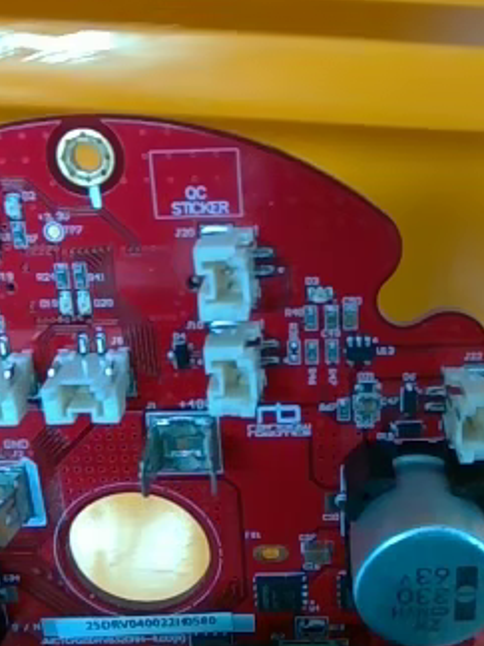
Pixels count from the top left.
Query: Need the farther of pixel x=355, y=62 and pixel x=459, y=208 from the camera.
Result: Pixel x=459, y=208
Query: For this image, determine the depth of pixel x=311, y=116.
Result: About 14.0 centimetres
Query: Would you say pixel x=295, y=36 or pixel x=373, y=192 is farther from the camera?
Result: Pixel x=373, y=192
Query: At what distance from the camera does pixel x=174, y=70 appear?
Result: About 13.8 centimetres
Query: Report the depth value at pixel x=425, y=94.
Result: About 13.8 centimetres
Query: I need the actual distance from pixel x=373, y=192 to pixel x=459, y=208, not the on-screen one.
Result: About 2.4 centimetres
